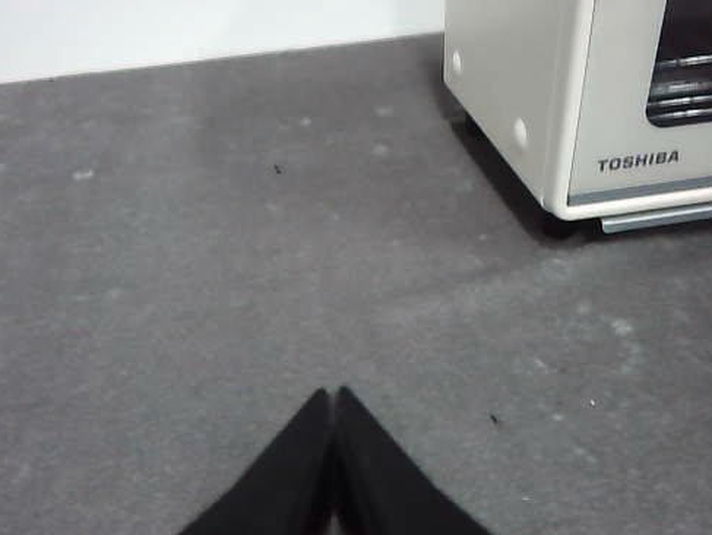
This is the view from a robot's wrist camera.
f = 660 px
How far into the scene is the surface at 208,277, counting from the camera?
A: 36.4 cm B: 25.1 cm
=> A
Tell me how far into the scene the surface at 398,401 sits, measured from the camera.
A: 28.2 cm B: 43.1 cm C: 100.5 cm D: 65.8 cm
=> A
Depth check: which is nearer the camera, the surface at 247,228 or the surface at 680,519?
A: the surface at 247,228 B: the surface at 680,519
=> B
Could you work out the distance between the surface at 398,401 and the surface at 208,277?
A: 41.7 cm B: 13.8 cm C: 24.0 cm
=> B
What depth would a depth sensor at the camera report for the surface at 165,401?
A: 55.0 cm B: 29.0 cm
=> B
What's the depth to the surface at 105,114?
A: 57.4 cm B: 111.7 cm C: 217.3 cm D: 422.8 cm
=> A
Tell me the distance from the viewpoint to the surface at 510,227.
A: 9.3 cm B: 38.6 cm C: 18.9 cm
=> B
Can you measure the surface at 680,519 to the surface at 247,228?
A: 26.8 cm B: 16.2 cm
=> A
